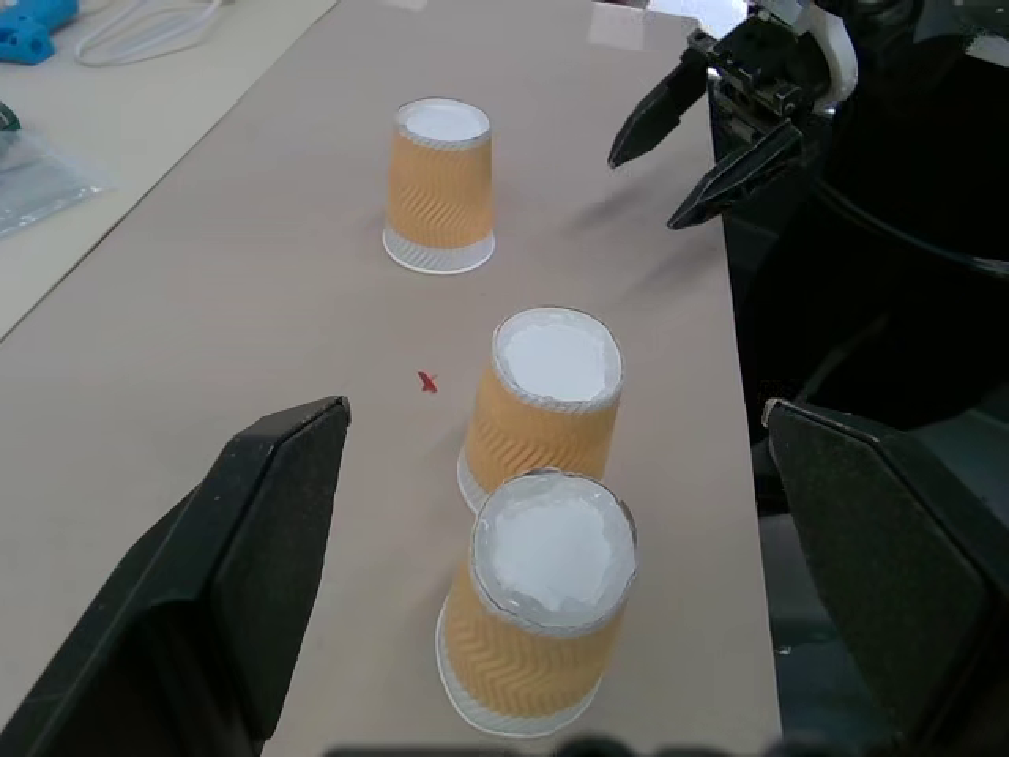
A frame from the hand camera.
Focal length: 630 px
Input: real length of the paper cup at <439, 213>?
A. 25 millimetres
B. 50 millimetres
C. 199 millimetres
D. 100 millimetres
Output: D
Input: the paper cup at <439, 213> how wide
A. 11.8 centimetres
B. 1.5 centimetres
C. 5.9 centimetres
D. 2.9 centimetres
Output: C
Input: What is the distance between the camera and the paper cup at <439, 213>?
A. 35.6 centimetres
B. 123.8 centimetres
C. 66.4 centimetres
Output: A
